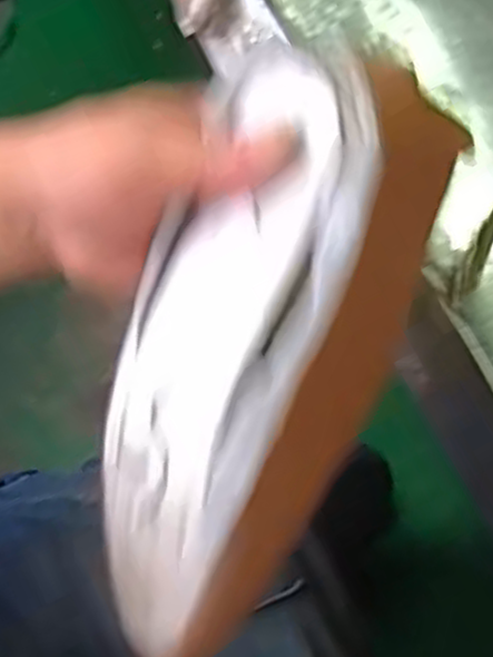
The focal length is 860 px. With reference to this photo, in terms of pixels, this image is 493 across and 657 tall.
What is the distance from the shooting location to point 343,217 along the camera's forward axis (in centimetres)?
27.5

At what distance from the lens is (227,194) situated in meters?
0.304

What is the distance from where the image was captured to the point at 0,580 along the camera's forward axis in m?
0.492

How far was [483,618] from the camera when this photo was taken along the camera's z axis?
100.5cm

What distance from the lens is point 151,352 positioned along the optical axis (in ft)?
1.118

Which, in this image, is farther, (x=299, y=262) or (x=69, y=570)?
(x=69, y=570)

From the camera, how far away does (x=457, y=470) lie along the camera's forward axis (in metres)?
0.996

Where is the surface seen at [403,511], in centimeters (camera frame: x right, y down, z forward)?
(18.9, 22.0, 103.1)

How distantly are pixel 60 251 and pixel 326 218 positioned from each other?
4.85 inches

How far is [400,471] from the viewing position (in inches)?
40.30

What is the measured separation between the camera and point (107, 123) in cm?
32.0

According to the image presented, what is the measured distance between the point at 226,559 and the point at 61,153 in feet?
0.559

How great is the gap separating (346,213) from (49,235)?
0.130 metres

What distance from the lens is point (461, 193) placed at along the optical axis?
44.3 cm

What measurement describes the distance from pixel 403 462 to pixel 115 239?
75.0cm

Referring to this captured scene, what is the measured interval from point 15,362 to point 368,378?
89.8 centimetres

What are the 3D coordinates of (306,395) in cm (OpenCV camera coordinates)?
(2.4, 2.6, 33.6)

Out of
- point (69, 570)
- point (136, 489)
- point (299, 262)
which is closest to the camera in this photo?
point (299, 262)

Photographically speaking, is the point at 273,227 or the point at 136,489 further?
the point at 136,489

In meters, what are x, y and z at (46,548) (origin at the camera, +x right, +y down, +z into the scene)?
(-0.117, 0.129, 0.509)

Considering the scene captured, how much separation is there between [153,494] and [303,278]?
0.376 feet

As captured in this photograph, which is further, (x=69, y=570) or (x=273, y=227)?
(x=69, y=570)

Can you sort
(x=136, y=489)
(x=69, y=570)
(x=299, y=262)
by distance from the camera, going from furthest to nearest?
(x=69, y=570), (x=136, y=489), (x=299, y=262)
